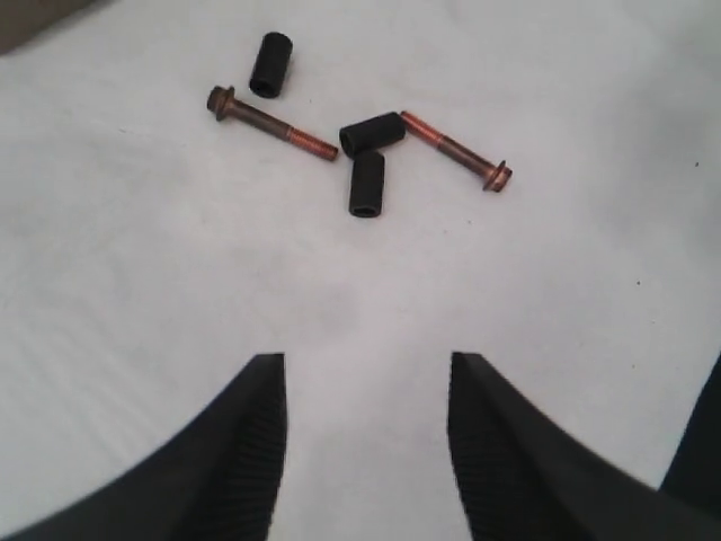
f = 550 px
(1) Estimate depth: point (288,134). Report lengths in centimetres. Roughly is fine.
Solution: It's 30 cm away.
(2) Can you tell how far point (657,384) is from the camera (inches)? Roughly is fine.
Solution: Somewhere near 12 in.
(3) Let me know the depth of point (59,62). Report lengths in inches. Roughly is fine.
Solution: It's about 12 in away.
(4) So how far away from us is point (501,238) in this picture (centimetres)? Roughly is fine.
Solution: Looks like 32 cm.
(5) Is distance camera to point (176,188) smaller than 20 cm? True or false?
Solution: False
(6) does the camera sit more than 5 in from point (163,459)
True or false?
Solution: False
